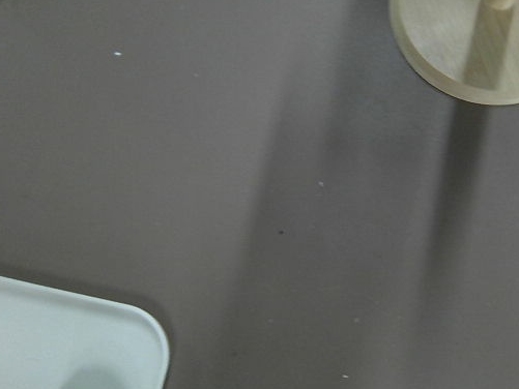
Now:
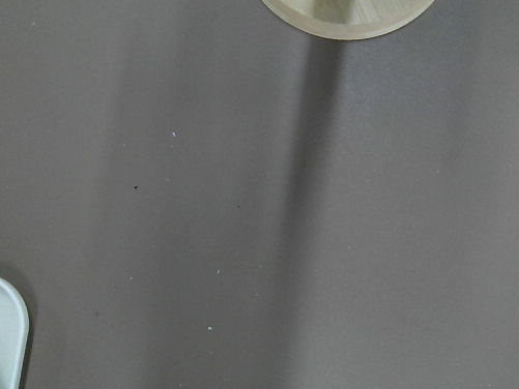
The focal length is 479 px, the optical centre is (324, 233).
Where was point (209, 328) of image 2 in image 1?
[344, 376]
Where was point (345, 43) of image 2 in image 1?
[491, 108]
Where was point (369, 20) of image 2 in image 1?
[516, 87]
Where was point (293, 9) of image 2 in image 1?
[443, 75]
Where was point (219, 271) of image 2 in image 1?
[357, 320]
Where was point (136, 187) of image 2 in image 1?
[280, 232]
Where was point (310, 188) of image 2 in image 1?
[451, 244]
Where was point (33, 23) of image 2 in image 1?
[195, 74]
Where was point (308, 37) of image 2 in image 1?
[454, 102]
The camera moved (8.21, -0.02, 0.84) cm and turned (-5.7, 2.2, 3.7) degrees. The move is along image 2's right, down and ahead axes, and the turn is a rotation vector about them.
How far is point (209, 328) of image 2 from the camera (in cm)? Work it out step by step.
Same point in image 1: (344, 376)
Lens distortion: small
With the camera's turn undone = (344, 376) rotated by (5.7, -2.2, -3.7) degrees = (333, 324)
Shift in x = 333 − 209 = 124 px
Pixels from centre = 333 − 324 = 9 px
Depth = (focal length × move right − pixels from centre × move ahead) ÷ shift = (479 × 8.21 − 9 × 0.84) ÷ 124 = (3932.59 − 7.56) ÷ 124 = 3925.03 ÷ 124 = 31.7 cm
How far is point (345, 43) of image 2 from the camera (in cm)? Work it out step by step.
Same point in image 1: (491, 108)
Lens distortion: small
With the camera's turn undone = (491, 108) rotated by (5.7, -2.2, -3.7) degrees = (466, 47)
Shift in x = 466 − 345 = 121 px
Pixels from centre = 466 − 324 = 142 px
Depth = (focal length × move right − pixels from centre × move ahead) ÷ shift = (479 × 8.21 − 142 × 0.84) ÷ 121 = (3932.59 − 119.28) ÷ 121 = 3813.31 ÷ 121 = 31.5 cm
